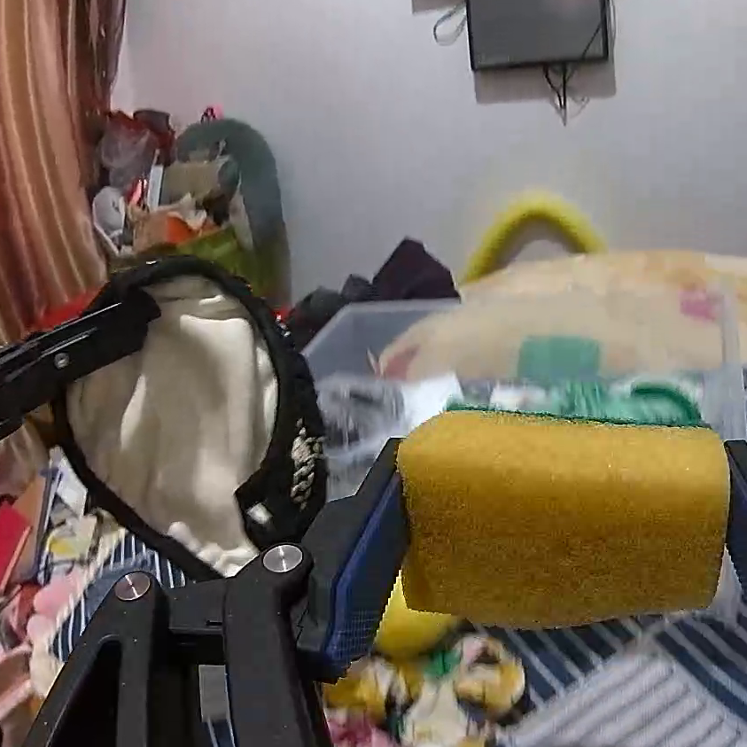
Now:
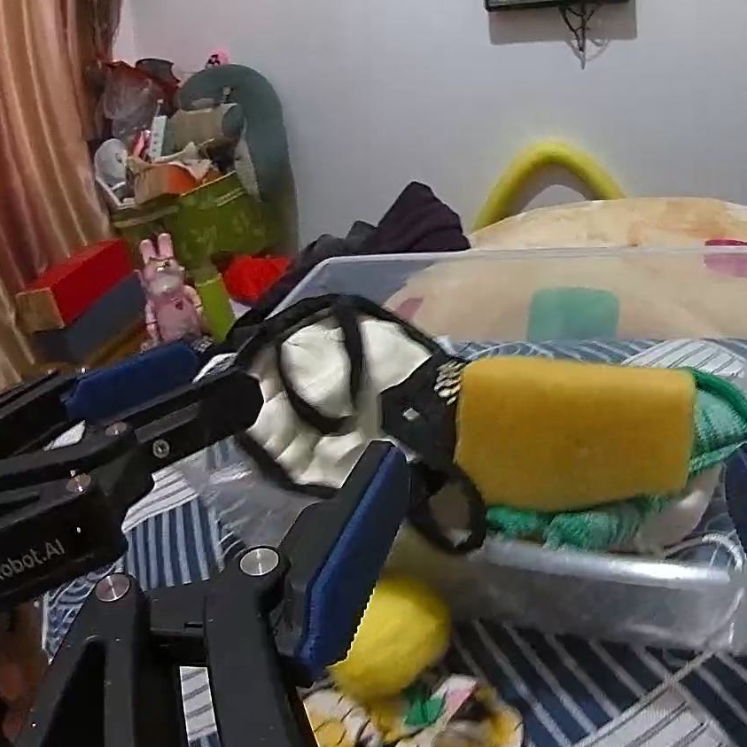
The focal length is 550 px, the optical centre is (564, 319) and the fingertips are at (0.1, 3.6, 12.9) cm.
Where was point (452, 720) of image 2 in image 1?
[468, 668]
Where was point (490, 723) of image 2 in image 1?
[499, 669]
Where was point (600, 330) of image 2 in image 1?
[584, 372]
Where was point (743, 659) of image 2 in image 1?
[705, 620]
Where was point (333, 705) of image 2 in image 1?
[366, 665]
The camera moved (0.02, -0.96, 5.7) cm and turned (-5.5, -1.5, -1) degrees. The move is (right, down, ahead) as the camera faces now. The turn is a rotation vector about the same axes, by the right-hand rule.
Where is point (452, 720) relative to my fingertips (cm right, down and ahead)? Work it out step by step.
Same point in image 1: (468, 668)
Lens distortion: too large to triangulate
Depth: about 13.6 cm
Right of the camera: about -3.5 cm
Down from the camera: about 12.6 cm
Offset = (right, down, depth) - fingertips = (-3.5, 12.6, 13.6) - (0.1, 3.6, 12.9) = (-3.6, 9.0, 0.7) cm
If I closed now, would that point be between the fingertips? no
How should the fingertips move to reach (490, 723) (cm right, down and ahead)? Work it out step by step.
Same point in image 1: (499, 669)
Lens distortion: too large to triangulate
Depth: about 13.7 cm
Right of the camera: about -2.3 cm
Down from the camera: about 12.7 cm
Offset = (right, down, depth) - fingertips = (-2.3, 12.7, 13.7) - (0.1, 3.6, 12.9) = (-2.4, 9.1, 0.8) cm
If I closed now, would that point be between the fingertips? no
